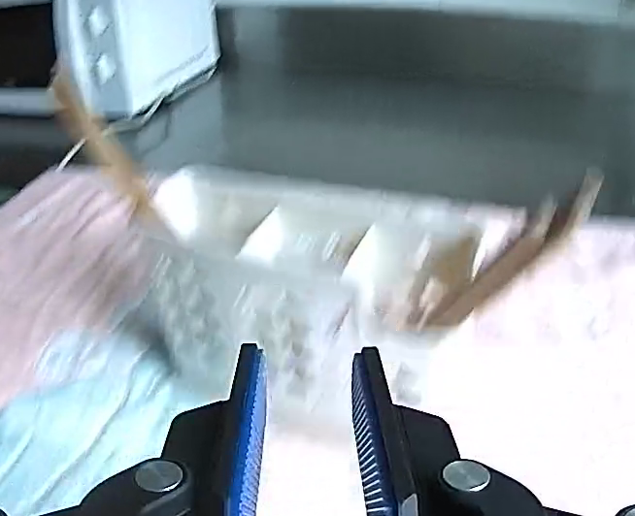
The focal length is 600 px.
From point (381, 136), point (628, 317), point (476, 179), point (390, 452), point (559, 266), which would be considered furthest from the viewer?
point (381, 136)

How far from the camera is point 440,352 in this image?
0.969 ft

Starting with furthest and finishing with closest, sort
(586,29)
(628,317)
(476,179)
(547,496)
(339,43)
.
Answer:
1. (339,43)
2. (586,29)
3. (476,179)
4. (628,317)
5. (547,496)

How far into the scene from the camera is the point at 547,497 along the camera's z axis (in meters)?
0.320

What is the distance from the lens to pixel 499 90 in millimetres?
963

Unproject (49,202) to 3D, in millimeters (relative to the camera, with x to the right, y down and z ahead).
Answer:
(-321, -63, 663)

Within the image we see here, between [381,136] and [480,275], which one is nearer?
[480,275]

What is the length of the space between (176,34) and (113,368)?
706mm

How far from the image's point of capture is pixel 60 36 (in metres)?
0.823

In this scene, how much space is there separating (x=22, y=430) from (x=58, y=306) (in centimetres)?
14.4

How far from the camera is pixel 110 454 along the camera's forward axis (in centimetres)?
36.5

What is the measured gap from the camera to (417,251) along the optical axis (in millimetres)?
331

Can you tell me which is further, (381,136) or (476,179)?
(381,136)

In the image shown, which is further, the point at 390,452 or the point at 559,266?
the point at 559,266

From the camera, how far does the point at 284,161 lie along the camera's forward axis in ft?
2.443

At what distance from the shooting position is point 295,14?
3.526 ft

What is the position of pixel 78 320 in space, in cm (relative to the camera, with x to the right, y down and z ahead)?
(-20.3, 5.6, 47.9)

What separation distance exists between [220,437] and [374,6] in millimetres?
1057

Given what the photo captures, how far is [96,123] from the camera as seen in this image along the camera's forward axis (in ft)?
0.972

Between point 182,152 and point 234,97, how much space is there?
0.756 ft

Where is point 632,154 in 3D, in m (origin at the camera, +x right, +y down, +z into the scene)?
(0.437, -0.136, 0.738)

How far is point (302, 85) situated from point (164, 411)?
742 mm

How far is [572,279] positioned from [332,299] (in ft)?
0.969
